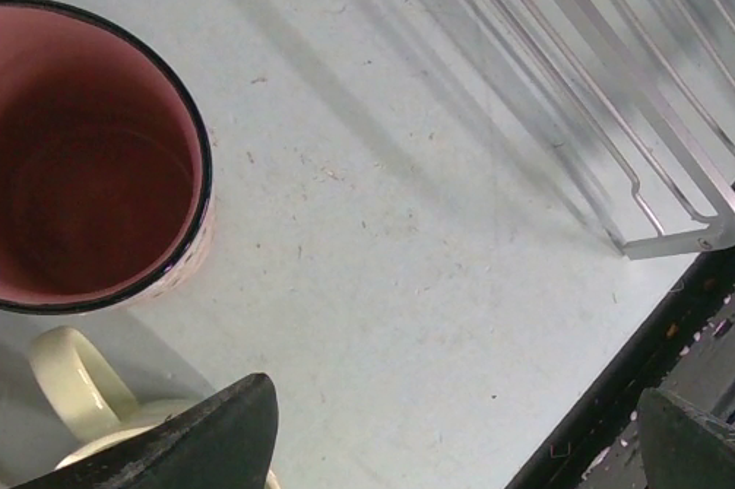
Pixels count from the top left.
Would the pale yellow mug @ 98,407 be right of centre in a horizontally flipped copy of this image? yes
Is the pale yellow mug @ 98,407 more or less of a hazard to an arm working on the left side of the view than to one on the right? more
